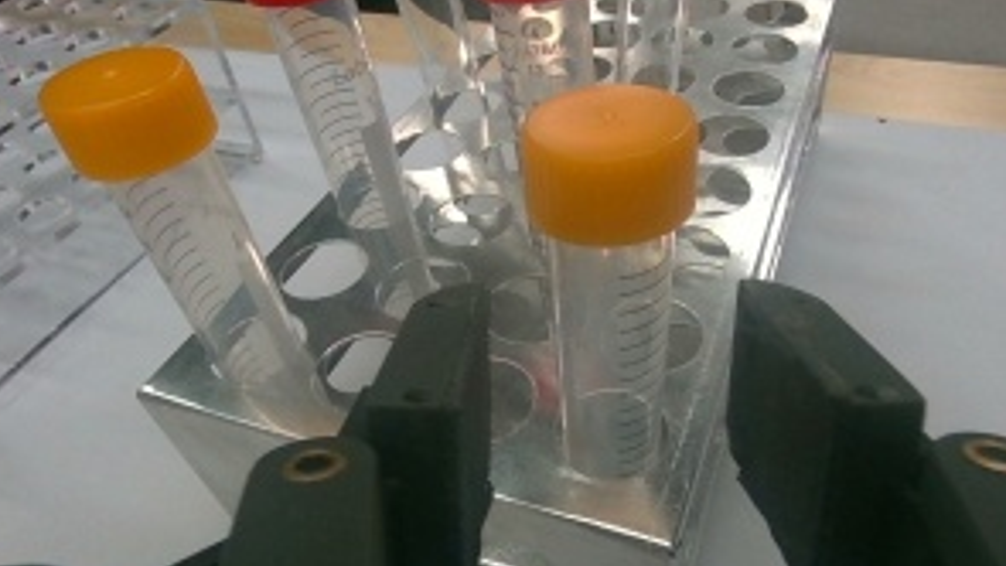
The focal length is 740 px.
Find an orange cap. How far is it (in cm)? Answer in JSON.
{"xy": [124, 103], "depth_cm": 9.9}
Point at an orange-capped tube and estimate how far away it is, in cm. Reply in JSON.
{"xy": [612, 134], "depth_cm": 8.1}
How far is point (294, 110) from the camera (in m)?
0.353
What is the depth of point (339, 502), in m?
0.066
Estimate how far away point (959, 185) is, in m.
0.282
